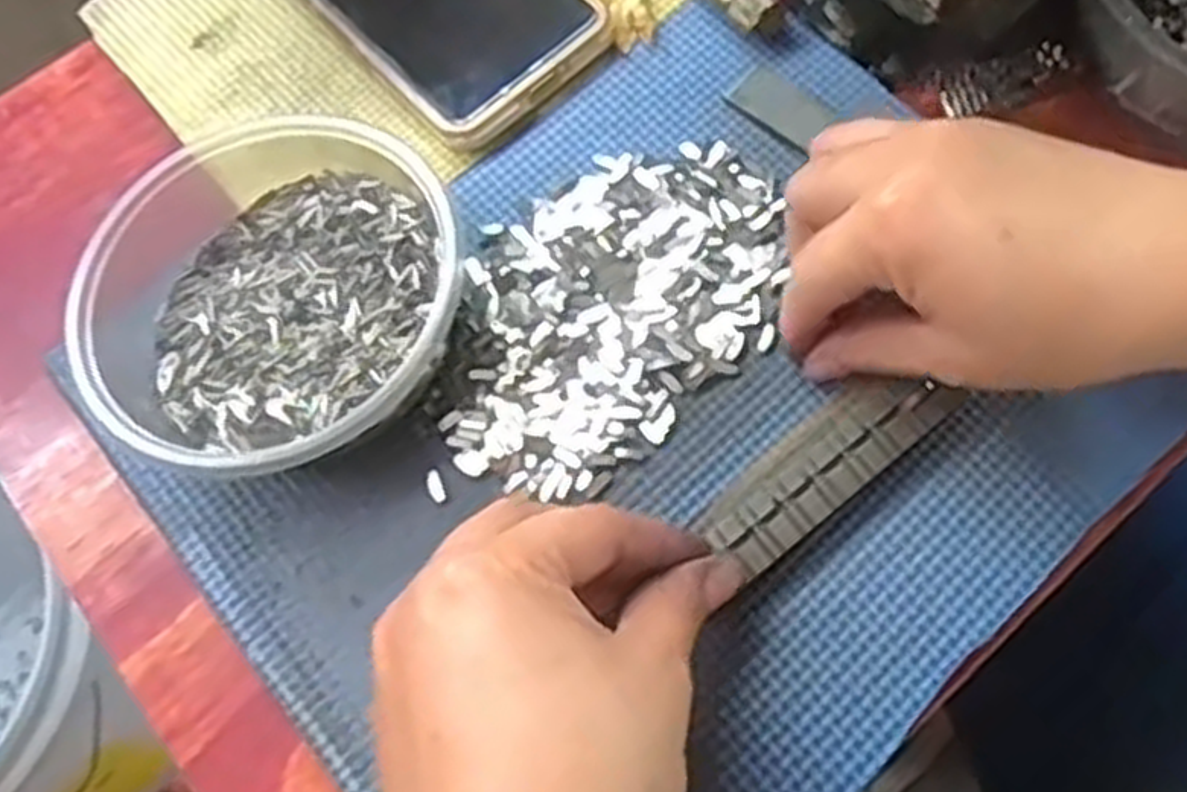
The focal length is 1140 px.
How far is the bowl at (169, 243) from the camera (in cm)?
35.0
